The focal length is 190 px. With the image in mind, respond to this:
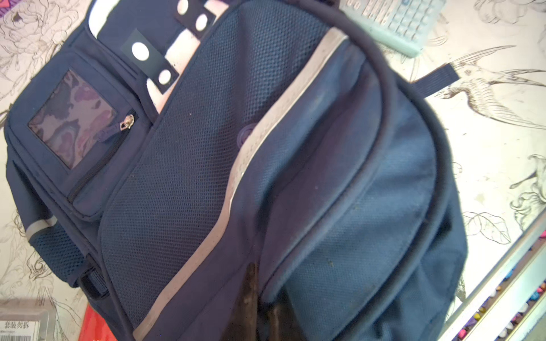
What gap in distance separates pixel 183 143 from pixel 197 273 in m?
0.08

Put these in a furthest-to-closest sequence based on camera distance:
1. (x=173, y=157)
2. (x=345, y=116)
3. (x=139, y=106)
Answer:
(x=139, y=106)
(x=173, y=157)
(x=345, y=116)

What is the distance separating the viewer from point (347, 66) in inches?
2.68

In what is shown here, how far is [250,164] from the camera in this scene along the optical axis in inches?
3.43

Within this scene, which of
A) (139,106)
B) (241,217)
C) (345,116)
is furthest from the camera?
(139,106)

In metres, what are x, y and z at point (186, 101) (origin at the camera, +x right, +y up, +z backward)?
(-0.054, 0.043, -0.137)

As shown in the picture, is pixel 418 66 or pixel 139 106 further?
pixel 418 66

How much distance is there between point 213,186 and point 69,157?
0.684 ft

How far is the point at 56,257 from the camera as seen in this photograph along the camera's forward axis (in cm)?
20.7

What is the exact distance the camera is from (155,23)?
196 millimetres

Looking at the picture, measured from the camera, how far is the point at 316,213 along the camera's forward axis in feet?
0.22

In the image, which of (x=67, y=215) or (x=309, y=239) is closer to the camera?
(x=309, y=239)

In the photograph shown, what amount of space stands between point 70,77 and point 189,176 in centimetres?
21.4

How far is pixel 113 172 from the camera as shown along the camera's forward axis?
20.2 cm

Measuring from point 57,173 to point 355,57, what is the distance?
0.993 feet

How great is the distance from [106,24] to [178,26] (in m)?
0.09

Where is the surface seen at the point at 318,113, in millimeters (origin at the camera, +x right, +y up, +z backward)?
(21, 19, -72)

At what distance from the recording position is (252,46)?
0.310 ft

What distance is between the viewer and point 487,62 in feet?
0.81

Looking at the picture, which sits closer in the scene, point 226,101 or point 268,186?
point 268,186

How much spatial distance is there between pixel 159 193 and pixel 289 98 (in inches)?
4.64

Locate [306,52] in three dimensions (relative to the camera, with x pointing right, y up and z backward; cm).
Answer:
(1.8, 4.4, -7.9)

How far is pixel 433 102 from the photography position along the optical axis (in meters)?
0.24
